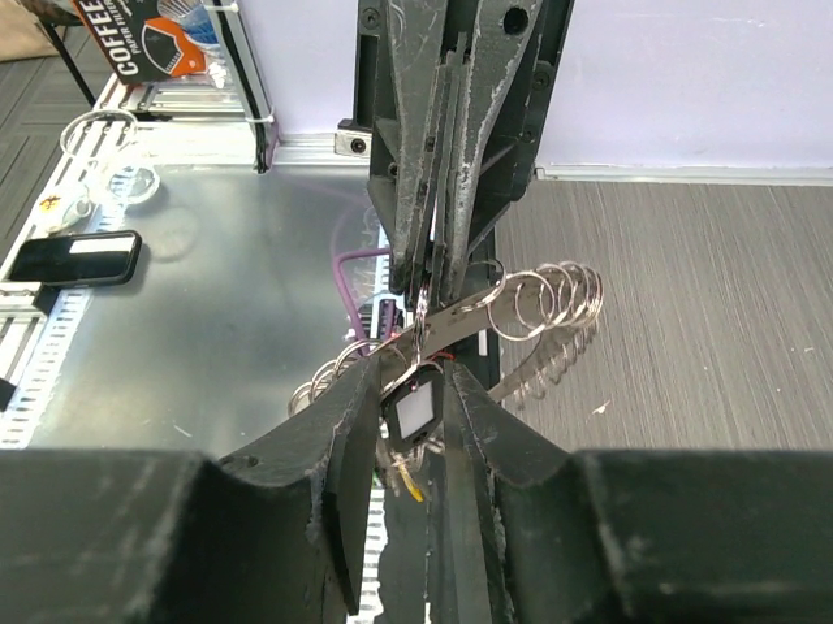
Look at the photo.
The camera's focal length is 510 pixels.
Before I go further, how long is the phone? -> 15.1cm
